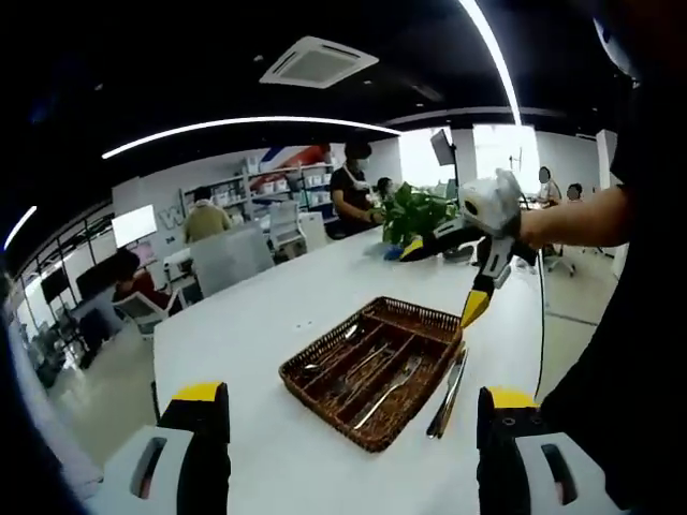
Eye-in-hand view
Prompt: How far away does the loose knives at (453,380) sit from the point where this was shot in cm? Just the number.
Response: 38.3

Prompt: How far is it from the loose knives at (453,380) over to the potted plant at (421,210) in cm? Just the number.
Response: 61.3

Prompt: Tell me the distance from the viewpoint to the potted plant at (421,210). [cm] Just the number.
Response: 79.4

Prompt: what is distance of the point at (174,191) to the camera
[cm] Just the number.
Response: 354.4

